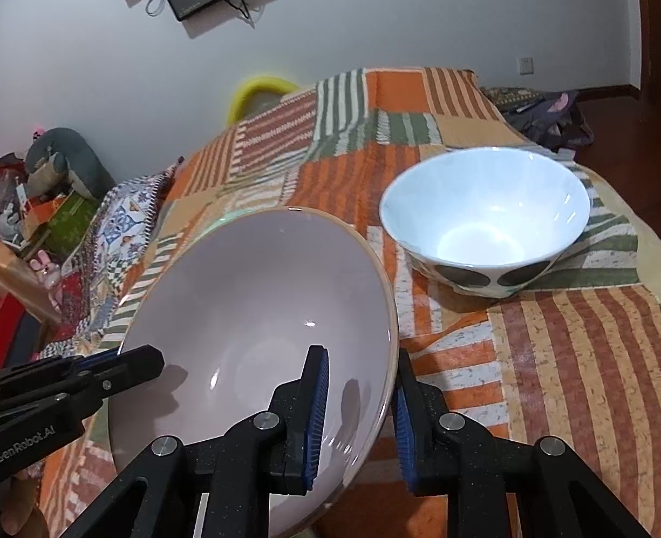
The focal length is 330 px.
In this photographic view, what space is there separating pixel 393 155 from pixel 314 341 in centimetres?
30.0

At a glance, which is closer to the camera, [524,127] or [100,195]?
[524,127]

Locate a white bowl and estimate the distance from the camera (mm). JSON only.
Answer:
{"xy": [487, 221], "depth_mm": 252}

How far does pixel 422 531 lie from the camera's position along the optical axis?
4.71 inches

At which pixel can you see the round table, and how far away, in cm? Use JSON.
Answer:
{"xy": [579, 351], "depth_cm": 14.5}

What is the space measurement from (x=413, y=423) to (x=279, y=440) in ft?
0.111

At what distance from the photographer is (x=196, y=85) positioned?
1.242 m

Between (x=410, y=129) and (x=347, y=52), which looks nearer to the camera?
(x=410, y=129)

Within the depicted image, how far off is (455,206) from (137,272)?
58.9 cm

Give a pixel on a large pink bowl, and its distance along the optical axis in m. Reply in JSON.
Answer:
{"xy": [255, 330], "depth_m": 0.184}

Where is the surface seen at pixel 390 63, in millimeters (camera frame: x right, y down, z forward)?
(249, -913, 1261)

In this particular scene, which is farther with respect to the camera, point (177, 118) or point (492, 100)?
point (177, 118)

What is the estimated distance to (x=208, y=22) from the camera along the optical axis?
41.12 inches

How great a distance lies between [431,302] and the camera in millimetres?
224

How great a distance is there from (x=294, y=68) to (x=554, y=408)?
148.6cm

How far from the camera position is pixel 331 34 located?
3.784ft

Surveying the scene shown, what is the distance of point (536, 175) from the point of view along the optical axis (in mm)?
216

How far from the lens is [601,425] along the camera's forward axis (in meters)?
0.114

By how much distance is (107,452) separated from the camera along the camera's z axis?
251mm

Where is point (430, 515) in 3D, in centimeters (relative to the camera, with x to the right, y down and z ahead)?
(4.7, 11.9, 12.4)
